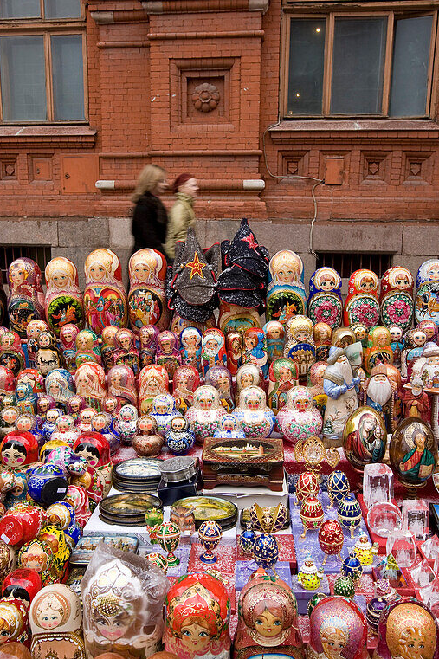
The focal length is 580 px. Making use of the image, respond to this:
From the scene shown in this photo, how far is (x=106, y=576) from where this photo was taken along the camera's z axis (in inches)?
92.5

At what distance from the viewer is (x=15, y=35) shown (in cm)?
822

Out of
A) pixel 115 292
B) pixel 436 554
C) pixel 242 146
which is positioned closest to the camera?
pixel 436 554

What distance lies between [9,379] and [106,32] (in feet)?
17.0

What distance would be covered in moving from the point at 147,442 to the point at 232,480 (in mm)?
714

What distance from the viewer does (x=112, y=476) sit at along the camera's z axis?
3836mm

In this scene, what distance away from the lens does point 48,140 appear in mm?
8063

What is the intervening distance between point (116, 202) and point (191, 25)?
2397 millimetres

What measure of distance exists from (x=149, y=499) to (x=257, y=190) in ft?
16.2

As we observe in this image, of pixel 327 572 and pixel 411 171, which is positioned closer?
pixel 327 572

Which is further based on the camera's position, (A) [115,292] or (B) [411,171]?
(B) [411,171]

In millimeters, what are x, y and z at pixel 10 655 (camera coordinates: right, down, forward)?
(-809, 1261, 2246)

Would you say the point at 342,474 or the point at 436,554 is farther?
the point at 342,474

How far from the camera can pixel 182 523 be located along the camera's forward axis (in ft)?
10.9

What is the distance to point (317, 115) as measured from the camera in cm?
782

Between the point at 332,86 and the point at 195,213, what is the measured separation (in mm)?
2545

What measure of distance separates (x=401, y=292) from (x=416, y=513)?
6.75 ft

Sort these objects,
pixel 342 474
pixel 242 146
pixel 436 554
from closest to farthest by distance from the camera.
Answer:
pixel 436 554
pixel 342 474
pixel 242 146

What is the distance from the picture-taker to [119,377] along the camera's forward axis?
14.8 feet

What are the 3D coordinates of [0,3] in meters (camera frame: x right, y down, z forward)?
(-3.13, -4.65, 8.17)

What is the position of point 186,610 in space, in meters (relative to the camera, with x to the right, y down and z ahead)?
(-0.13, 1.11, 2.32)

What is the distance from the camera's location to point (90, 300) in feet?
16.6

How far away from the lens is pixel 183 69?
24.1 ft
